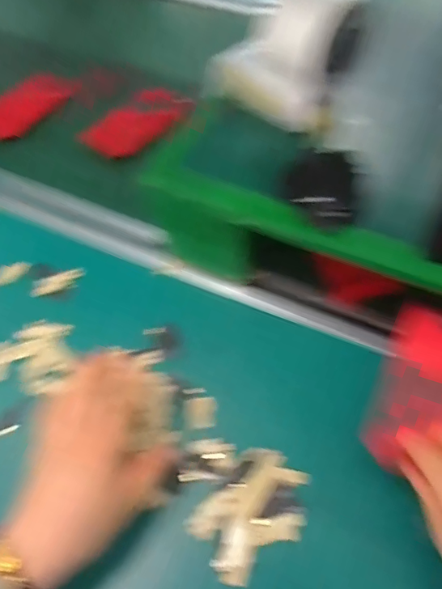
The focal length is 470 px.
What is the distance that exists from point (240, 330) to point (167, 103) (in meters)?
0.360

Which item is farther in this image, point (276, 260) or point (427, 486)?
point (276, 260)

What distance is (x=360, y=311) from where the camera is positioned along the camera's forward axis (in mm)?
454

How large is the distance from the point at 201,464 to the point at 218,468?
0.015m

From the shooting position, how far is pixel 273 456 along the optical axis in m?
0.369

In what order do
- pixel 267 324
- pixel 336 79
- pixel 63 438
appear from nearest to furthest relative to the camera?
1. pixel 63 438
2. pixel 336 79
3. pixel 267 324

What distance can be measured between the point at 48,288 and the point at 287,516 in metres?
0.309

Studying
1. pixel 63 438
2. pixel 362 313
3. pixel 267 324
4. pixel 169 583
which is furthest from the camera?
pixel 267 324

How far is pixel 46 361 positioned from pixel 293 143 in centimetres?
29.2

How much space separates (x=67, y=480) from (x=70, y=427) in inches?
1.46

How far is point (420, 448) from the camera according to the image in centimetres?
30.0

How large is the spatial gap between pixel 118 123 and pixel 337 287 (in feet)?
1.102

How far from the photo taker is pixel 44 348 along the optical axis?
0.442m

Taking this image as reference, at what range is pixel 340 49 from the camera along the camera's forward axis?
0.364 metres

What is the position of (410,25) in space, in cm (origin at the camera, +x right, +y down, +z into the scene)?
(22.0, -30.5, 59.4)

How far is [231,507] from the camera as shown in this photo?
0.350 m

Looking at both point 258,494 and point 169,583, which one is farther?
point 169,583

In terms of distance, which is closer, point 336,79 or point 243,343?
point 336,79

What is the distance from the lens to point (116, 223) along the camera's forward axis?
0.680m

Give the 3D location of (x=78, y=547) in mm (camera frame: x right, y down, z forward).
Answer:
(-95, 169, 297)

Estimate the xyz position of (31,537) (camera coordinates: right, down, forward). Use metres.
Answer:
(-0.122, 0.158, 0.290)

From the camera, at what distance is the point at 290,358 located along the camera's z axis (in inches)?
31.51

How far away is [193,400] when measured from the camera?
404mm
